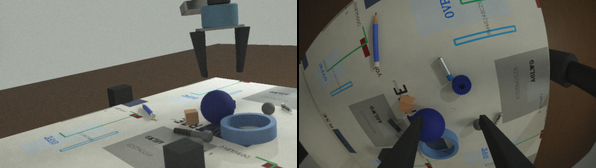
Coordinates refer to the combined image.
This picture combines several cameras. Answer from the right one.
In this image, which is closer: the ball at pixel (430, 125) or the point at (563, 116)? The ball at pixel (430, 125), I think.
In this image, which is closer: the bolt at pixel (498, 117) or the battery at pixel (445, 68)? The battery, I think.
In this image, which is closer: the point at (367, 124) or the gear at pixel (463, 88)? The gear at pixel (463, 88), I think.
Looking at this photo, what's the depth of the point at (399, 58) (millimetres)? Its depth is about 211 mm.
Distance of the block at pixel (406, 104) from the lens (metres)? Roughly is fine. 0.21 m, roughly.
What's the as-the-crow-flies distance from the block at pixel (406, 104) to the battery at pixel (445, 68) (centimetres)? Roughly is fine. Estimated: 10 cm.
